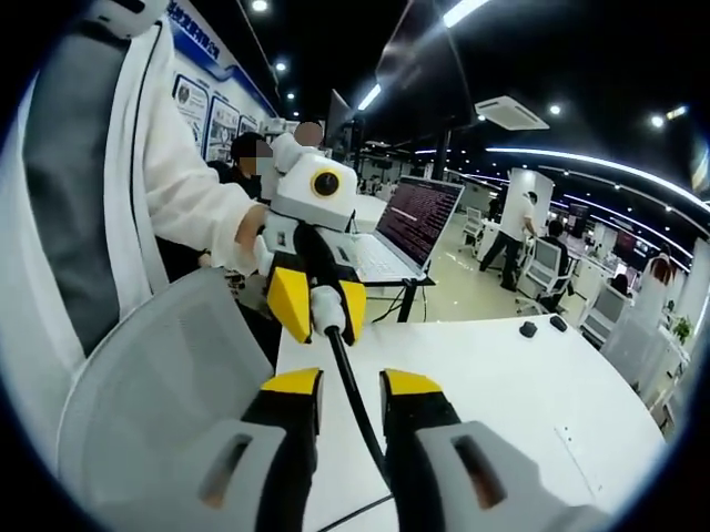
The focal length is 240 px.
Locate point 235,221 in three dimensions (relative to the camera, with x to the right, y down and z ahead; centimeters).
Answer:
(-15.0, -5.9, 26.3)

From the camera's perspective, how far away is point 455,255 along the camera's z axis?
4124 mm

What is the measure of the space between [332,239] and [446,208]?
1.333 feet

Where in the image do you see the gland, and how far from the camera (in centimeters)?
(326,313), 13.9 centimeters

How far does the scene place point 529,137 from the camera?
116.22 inches

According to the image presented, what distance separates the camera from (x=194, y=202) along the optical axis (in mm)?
248

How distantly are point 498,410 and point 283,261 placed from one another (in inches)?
19.90

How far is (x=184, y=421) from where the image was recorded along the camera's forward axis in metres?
0.173

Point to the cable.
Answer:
(354, 399)

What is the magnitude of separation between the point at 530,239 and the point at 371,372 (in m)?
3.485

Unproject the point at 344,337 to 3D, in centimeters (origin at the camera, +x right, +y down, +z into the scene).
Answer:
(-0.7, 4.4, 14.4)

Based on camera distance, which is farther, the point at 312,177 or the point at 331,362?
the point at 331,362

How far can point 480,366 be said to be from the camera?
19.20 inches

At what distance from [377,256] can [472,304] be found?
227.7cm

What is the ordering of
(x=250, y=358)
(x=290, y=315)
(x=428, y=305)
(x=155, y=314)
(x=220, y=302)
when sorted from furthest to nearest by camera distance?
1. (x=428, y=305)
2. (x=250, y=358)
3. (x=220, y=302)
4. (x=155, y=314)
5. (x=290, y=315)

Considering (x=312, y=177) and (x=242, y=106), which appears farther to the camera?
(x=242, y=106)

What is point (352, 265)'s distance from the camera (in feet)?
0.633

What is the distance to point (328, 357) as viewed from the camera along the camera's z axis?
47.2 centimetres

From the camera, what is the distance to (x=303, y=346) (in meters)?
0.489
